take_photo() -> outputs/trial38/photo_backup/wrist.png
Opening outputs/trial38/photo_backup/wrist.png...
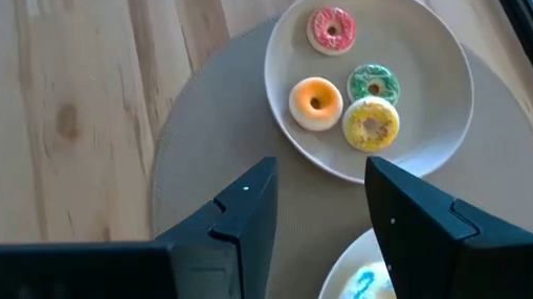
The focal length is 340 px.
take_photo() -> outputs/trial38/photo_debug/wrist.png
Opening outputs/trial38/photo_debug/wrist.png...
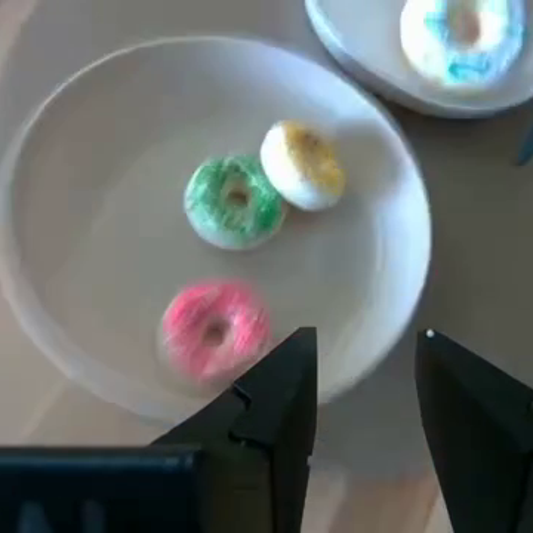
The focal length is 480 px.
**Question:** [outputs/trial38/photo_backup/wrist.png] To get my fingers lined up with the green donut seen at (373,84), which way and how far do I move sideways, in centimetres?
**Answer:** 6.4 centimeters to the right

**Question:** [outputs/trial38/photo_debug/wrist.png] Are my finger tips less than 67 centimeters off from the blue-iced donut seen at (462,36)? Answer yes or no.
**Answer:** yes

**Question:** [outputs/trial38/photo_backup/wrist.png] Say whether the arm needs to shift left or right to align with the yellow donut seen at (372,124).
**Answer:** right

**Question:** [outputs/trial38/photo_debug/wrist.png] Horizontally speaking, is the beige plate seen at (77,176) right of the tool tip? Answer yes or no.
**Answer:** no

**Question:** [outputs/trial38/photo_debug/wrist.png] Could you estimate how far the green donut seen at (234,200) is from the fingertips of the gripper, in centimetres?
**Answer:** around 15.0 centimeters

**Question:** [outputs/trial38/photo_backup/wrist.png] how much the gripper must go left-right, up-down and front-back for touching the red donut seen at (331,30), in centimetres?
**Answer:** 2.7 centimeters to the right, then 1.3 centimeters up, then 24.1 centimeters forward

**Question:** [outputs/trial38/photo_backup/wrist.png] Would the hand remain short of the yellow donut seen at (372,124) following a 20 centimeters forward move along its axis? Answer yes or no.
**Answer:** no

